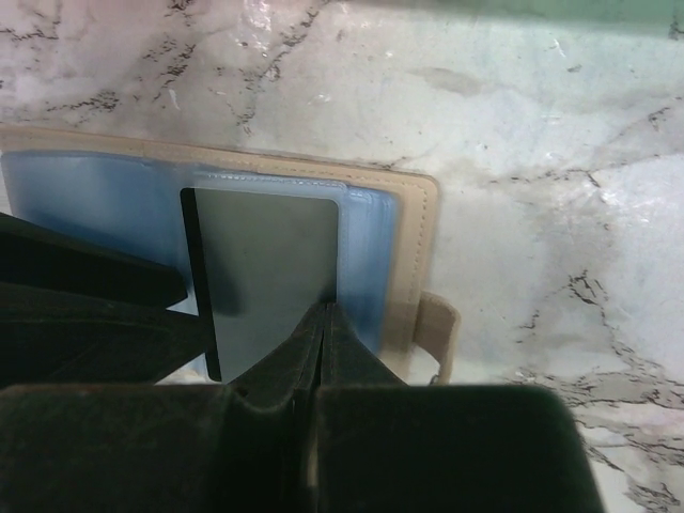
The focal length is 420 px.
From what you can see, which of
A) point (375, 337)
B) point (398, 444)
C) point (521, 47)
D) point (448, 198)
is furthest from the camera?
point (375, 337)

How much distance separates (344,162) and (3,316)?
0.10 metres

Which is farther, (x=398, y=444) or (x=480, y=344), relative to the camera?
(x=480, y=344)

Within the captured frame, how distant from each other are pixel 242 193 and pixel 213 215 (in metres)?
0.01

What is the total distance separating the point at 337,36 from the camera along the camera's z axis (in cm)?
12.0

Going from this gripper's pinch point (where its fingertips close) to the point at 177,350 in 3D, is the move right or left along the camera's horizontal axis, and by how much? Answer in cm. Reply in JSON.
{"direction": "left", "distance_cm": 4.9}

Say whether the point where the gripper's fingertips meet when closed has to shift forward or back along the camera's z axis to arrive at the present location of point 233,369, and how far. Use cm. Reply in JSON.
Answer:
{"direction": "forward", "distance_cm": 2.7}

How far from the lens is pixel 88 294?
0.14 meters

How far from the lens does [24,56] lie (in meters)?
0.14

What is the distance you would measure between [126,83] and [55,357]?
9.0 centimetres

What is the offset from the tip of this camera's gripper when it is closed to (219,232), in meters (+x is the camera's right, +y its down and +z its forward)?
(-0.039, -0.029, 0.001)

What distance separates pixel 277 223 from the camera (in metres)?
0.14

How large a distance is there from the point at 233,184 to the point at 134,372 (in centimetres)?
6.8

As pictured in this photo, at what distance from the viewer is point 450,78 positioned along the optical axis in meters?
0.12

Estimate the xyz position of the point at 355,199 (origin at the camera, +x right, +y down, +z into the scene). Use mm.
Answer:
(3, -19, 135)

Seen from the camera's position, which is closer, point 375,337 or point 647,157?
point 647,157

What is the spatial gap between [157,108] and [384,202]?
0.08 m

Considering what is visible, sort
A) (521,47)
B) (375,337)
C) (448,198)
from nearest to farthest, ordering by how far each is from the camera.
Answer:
(521,47) → (448,198) → (375,337)

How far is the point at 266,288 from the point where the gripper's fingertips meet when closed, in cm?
2.5

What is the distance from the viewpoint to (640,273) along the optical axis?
5.02 inches

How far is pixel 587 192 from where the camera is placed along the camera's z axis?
122 millimetres

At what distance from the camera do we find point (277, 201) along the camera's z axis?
5.56 inches

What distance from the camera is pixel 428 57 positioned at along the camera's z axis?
4.59 inches

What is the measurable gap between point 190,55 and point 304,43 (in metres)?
0.04

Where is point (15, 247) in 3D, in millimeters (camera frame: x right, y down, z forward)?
(-98, -3, 124)

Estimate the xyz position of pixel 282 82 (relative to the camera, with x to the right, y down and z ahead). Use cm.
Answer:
(-1.9, -5.4, 12.9)
